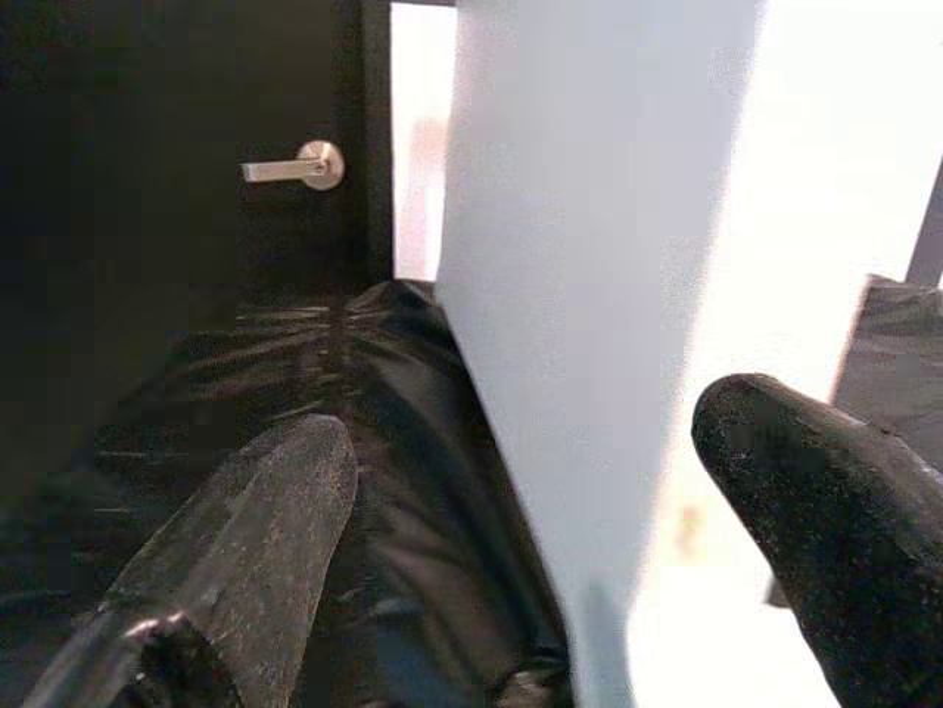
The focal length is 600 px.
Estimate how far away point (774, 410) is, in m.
0.085
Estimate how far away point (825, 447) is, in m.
0.073
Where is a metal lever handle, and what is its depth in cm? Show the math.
Pixel: (295, 167)
Endpoints: (242, 165), (344, 165)
Size in the image = 344 - 242 = 102 px
Actual size ≈ 13.2 cm
Distance = focal length · actual size / size in the image = 600 · 13.2 / 102 = 77.6 cm
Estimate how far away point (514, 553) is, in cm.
26.0
